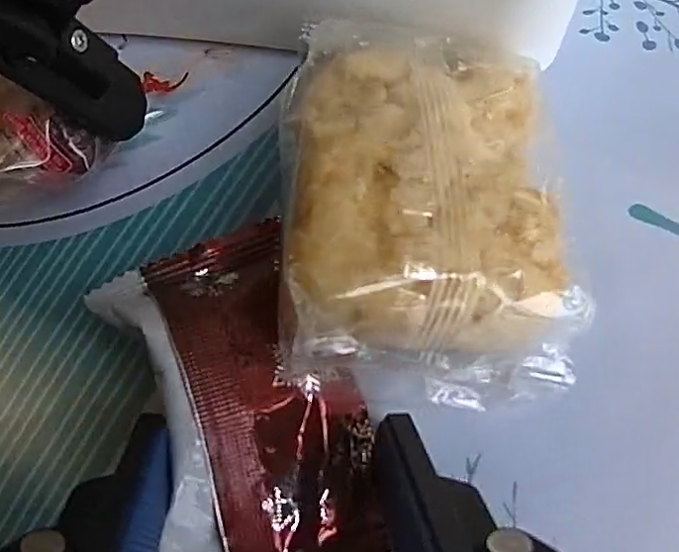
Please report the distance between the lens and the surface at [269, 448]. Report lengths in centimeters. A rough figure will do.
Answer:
Roughly 11 cm.
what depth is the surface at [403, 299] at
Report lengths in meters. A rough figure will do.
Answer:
I'd say 0.11 m.
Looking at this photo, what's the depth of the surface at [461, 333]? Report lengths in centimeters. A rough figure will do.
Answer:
I'd say 11 cm.
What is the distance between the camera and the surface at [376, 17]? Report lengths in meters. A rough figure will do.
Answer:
Roughly 0.15 m.
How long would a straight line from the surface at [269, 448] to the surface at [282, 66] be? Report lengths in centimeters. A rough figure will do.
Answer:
I get 12 cm.
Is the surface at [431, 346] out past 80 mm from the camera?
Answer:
Yes
